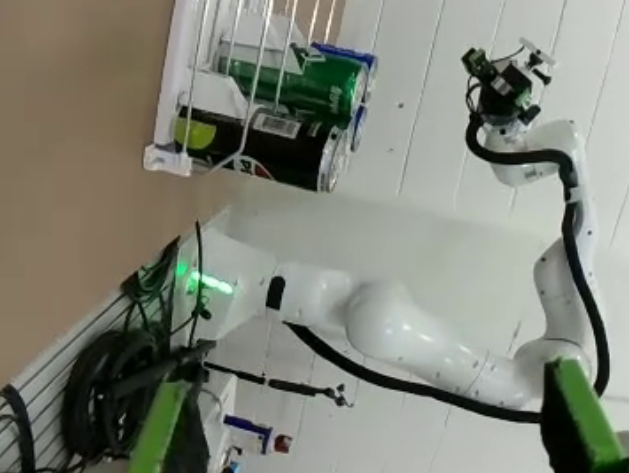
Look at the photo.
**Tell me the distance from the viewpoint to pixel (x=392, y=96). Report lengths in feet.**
6.8

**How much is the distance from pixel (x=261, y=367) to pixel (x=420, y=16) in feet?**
4.8

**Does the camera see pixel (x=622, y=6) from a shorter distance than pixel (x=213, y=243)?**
No.

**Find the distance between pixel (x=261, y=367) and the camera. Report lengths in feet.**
8.3

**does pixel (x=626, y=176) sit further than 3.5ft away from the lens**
Yes.

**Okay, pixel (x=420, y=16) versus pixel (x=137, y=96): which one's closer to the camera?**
pixel (x=137, y=96)

